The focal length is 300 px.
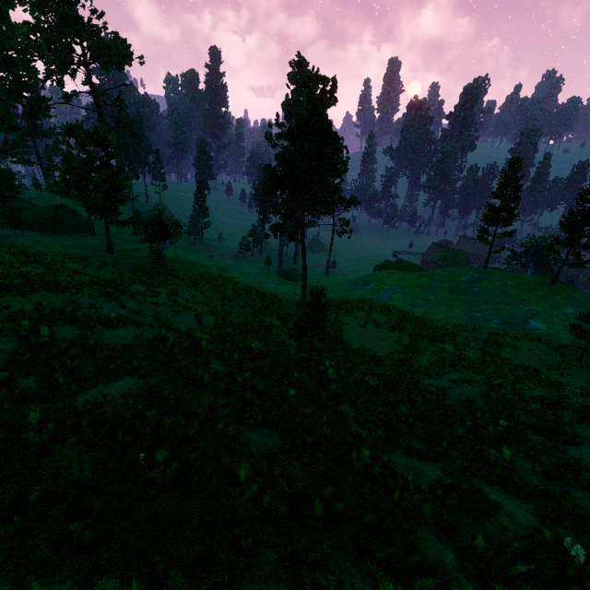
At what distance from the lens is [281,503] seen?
4.93m

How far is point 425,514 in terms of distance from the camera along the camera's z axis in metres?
5.07

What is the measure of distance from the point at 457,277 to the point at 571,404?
38525 millimetres

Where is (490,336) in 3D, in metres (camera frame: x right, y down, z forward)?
(20.89, 4.37, 31.45)

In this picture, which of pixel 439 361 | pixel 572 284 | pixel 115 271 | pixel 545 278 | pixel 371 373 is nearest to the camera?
pixel 371 373

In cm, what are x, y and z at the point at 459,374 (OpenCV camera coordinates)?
(1061, 514, 1902)

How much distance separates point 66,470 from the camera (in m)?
4.90

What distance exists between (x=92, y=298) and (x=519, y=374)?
29.5m

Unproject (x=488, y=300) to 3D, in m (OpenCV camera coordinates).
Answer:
(26.06, 0.81, 39.81)

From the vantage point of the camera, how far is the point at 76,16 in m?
45.2

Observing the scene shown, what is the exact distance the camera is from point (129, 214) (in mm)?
79688

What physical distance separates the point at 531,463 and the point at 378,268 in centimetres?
4914

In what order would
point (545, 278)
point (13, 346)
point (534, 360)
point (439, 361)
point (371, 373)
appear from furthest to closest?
point (545, 278) → point (534, 360) → point (439, 361) → point (371, 373) → point (13, 346)

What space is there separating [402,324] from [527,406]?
1896 cm

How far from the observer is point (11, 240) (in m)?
37.8

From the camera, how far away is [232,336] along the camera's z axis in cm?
1666

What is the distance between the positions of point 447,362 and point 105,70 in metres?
65.9

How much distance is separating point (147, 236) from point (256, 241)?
46.0 m

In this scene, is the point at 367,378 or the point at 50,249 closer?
the point at 367,378

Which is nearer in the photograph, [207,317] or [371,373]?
[371,373]

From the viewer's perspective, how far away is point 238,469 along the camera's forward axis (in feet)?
16.4

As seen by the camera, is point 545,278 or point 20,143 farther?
point 20,143

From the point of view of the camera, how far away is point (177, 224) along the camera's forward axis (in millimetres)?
37219
